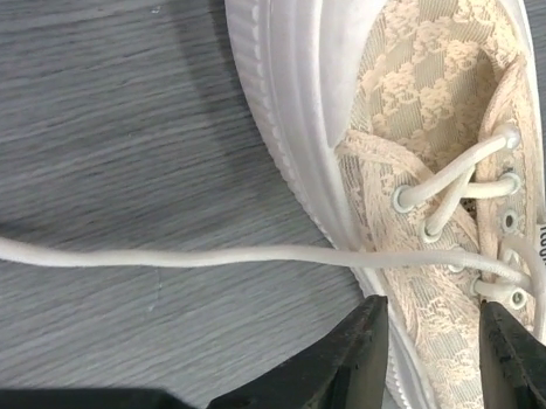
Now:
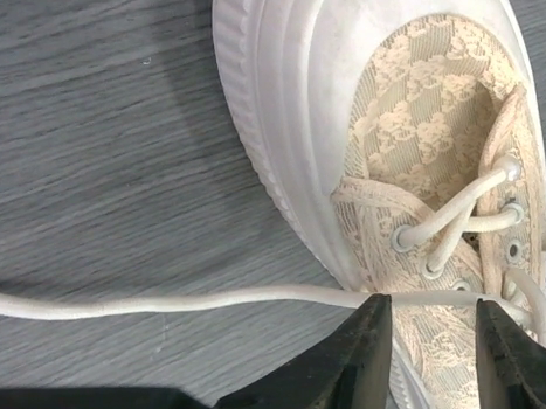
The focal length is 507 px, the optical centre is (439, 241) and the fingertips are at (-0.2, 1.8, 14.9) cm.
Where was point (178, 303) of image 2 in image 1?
[175, 258]
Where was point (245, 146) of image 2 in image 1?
[249, 102]
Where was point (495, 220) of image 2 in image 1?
[493, 187]
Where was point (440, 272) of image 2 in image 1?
[438, 236]
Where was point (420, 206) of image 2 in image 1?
[421, 167]
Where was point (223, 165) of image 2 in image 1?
[226, 122]
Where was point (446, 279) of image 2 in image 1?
[443, 244]
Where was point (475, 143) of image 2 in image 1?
[474, 113]
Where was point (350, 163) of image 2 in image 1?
[356, 116]
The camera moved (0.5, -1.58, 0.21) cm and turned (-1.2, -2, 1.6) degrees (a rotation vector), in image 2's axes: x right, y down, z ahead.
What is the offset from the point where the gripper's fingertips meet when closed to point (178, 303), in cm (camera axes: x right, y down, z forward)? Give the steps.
Same point in image 1: (175, 258)
Lens distortion: small
Corrected for the turn = (175, 258) rotated by (1.2, 2, -1.6) degrees = (198, 254)
Parallax in y = 254 - 303 = -49 px
Pixels from centre = 254 - 241 = 13 px
Depth = (focal length · move down - pixels from centre · move ahead) / parallax = (507 · (-1.58) - 13 · 0.21) / (-49) = (-801.06 - 2.73) / (-49) = -803.79 / (-49) = 16.4 cm
Right of the camera = (x - centre x) · depth / focal length = (178 - 439) · 16.4 / 507 = -8.4 cm
Down from the camera = (y - centre y) · depth / focal length = (303 - 241) · 16.4 / 507 = 2.0 cm
From the fingertips = (right, down, depth) - fingertips = (-8.4, 2.0, 16.4) - (-0.2, 1.8, 14.9) = (-8.2, 0.2, 1.5) cm
Would closing now pinch that exact spot? no
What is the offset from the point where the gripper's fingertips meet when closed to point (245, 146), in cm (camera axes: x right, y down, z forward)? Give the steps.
Same point in image 1: (249, 102)
Lens distortion: small
Corrected for the turn = (249, 102) rotated by (1.2, 2, -1.6) degrees = (264, 97)
Parallax in y = 97 - 146 = -49 px
Pixels from centre = 97 - 241 = -144 px
Depth = (focal length · move down - pixels from centre · move ahead) / parallax = (507 · (-1.58) - (-144) · 0.21) / (-49) = (-801.06 - (-30.24)) / (-49) = -770.82 / (-49) = 15.7 cm
Right of the camera = (x - centre x) · depth / focal length = (245 - 439) · 15.7 / 507 = -6.0 cm
Down from the camera = (y - centre y) · depth / focal length = (146 - 241) · 15.7 / 507 = -2.9 cm
From the fingertips = (right, down, depth) - fingertips = (-6.0, -2.9, 15.7) - (-0.2, 1.8, 14.9) = (-5.8, -4.7, 0.8) cm
Would closing now pinch that exact spot? no
